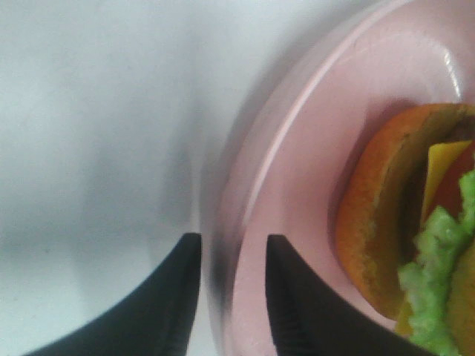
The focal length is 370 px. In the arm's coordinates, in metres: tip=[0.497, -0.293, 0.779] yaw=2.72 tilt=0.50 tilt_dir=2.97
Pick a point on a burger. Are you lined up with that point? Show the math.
Burger: at (415, 245)
Where the gripper would land: (212, 237)
Error right in the picture: about 0.065 m
Error up in the picture: about 0.000 m
Picture right, in the arm's axes = (cos(yaw), sin(yaw)) = (cos(2.72), sin(2.72)) = (-0.912, 0.409)
Picture up, in the arm's axes = (-sin(yaw), cos(yaw)) = (-0.409, -0.912)
Move = error right * picture right + error up * picture up = 0.065 * (-0.912, 0.409) + 0.000 * (-0.409, -0.912) = (-0.059, 0.027) m
New position = tip + move = (0.497, -0.293) + (-0.059, 0.027) = (0.438, -0.266) m
Length of the move = sqrt((-0.059)^2 + 0.027^2) = 0.065 m
Lined up (within 0.02 m)? 0.065 >= 0.02, so no
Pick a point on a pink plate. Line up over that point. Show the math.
Pink plate: at (297, 148)
Where the gripper would land: (212, 237)
Error right in the picture: about 0.035 m
Error up in the picture: about 0.031 m
Picture right, in the arm's axes = (cos(yaw), sin(yaw)) = (cos(2.72), sin(2.72)) = (-0.912, 0.409)
Picture up, in the arm's axes = (-sin(yaw), cos(yaw)) = (-0.409, -0.912)
Move = error right * picture right + error up * picture up = 0.035 * (-0.912, 0.409) + 0.031 * (-0.409, -0.912) = (-0.045, -0.014) m
New position = tip + move = (0.497, -0.293) + (-0.045, -0.014) = (0.452, -0.307) m
Length of the move = sqrt((-0.045)^2 + (-0.014)^2) = 0.047 m
Already lined up (within 0.02 m)? 0.047 >= 0.02, so no
